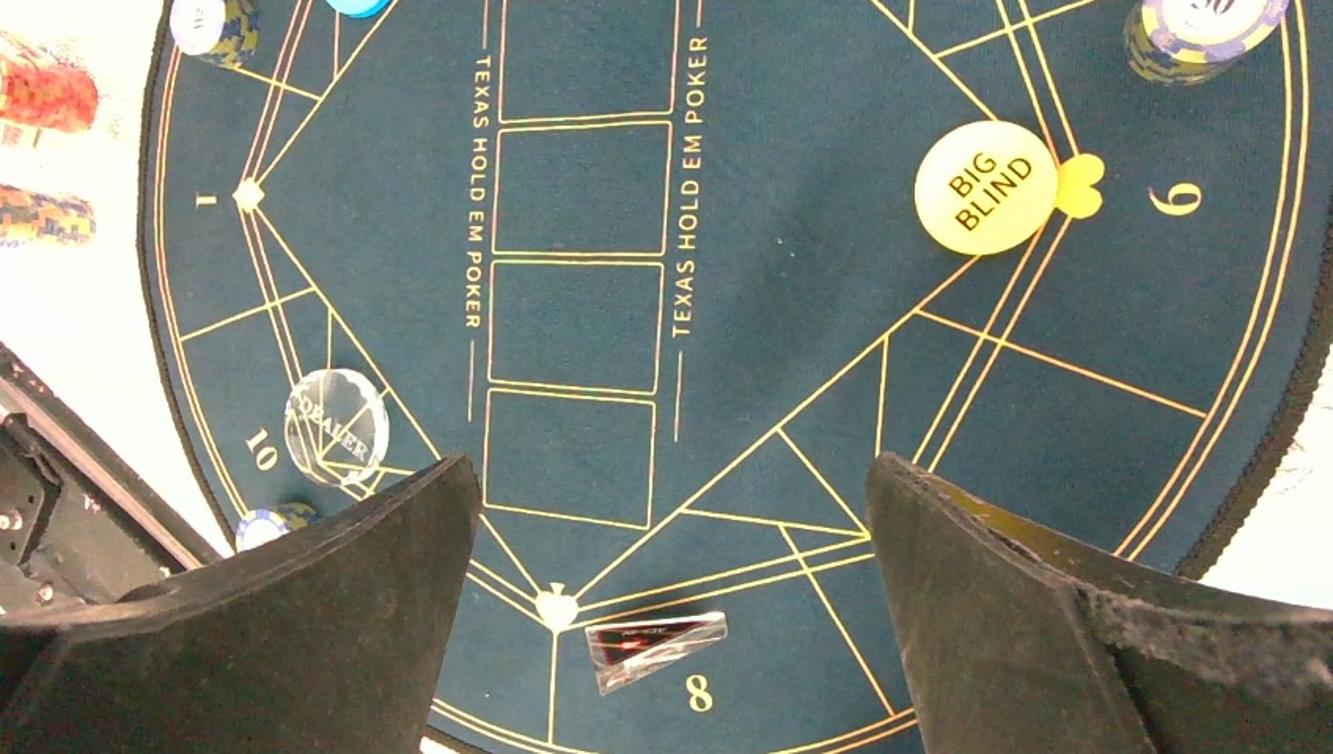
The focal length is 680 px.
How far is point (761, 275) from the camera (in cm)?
29.3
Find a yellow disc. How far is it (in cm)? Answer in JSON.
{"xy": [987, 181], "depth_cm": 25.9}
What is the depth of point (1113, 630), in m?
0.065
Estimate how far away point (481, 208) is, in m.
0.334
